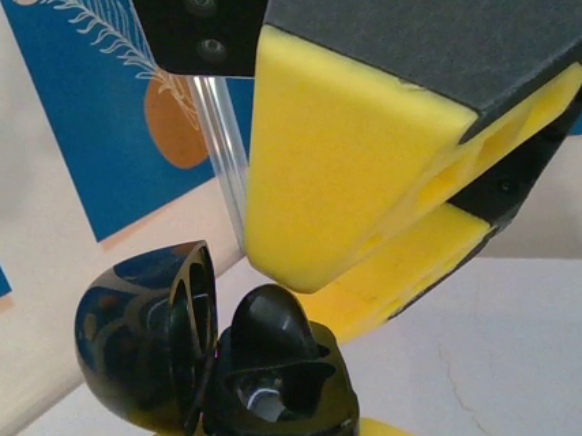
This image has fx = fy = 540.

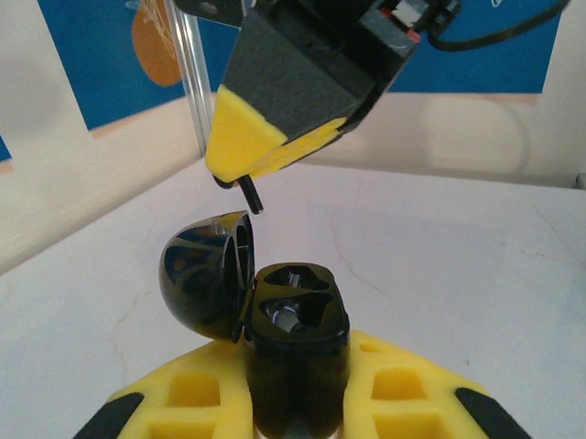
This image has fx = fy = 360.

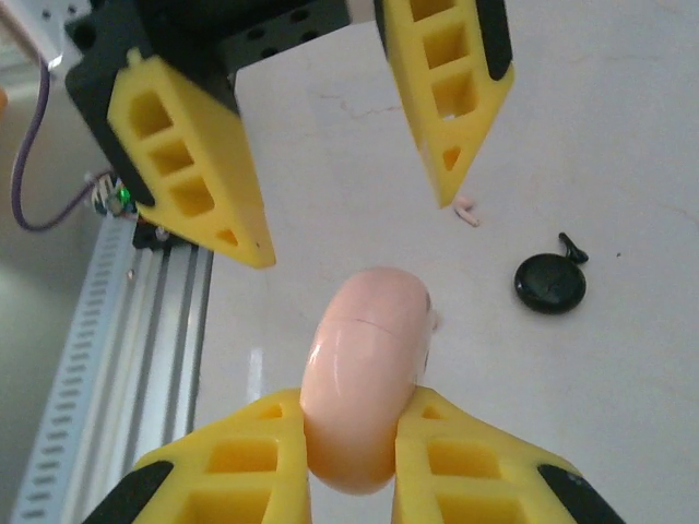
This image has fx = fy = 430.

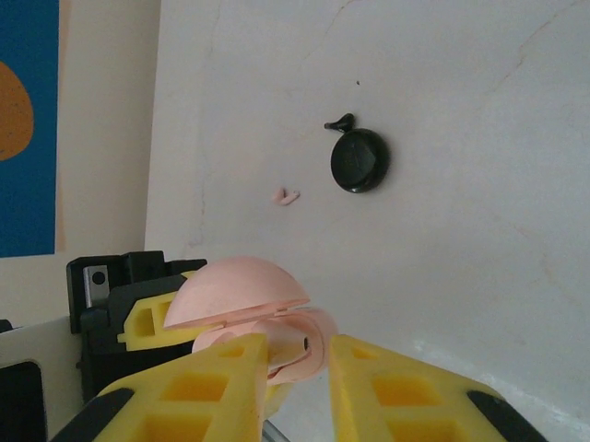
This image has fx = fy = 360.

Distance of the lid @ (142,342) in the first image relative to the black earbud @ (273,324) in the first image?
About 0.025 metres, straight-line.

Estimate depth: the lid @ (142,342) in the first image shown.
Depth: 0.060 metres.

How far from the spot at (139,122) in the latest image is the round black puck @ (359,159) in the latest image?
It comes to 0.536 metres.

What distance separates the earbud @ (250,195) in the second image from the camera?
0.167 metres from the camera.

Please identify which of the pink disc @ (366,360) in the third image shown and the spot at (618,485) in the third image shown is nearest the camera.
Going with the pink disc @ (366,360) in the third image shown.

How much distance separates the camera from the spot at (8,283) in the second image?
Roughly 0.458 metres.

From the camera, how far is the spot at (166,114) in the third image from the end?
Estimated at 0.744 metres.

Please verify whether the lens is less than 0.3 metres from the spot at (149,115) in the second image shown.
No

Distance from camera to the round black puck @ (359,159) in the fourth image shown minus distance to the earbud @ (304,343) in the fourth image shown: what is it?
Roughly 0.164 metres.

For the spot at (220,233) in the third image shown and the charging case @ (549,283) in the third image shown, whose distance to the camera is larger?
The charging case @ (549,283) in the third image shown, I'd say.

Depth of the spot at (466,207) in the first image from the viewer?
Roughly 0.150 metres.

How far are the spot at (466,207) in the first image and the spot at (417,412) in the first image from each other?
Around 0.333 metres.

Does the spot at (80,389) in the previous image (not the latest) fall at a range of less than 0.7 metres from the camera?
Yes

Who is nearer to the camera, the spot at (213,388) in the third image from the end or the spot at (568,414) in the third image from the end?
The spot at (213,388) in the third image from the end, I think.

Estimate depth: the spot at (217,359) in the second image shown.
Its depth is about 0.072 metres.

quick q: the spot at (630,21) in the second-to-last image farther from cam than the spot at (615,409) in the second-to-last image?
Yes

